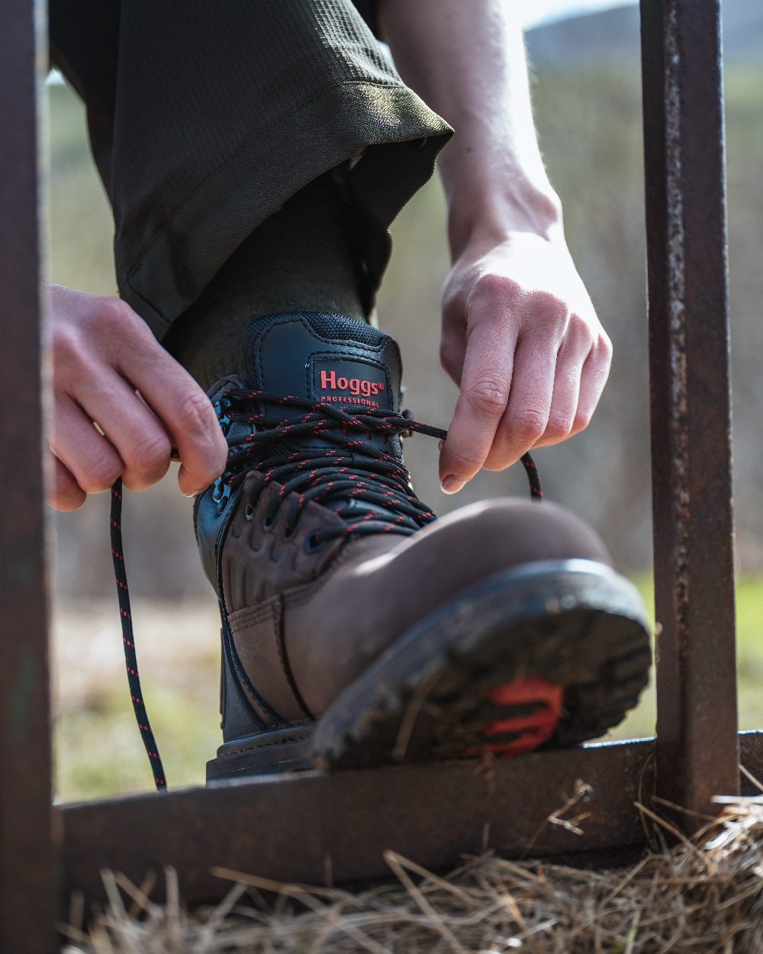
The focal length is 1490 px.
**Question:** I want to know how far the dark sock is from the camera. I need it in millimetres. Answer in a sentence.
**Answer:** From the viewpoint of this photo, the dark sock is 710mm away.

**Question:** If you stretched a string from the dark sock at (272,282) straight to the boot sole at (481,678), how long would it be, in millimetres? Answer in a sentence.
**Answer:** The direct distance between the dark sock at (272,282) and the boot sole at (481,678) works out to 295mm.

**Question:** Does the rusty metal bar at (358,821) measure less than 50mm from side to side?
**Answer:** Yes

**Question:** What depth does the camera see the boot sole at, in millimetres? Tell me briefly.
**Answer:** From the lens, the boot sole is about 475mm away.

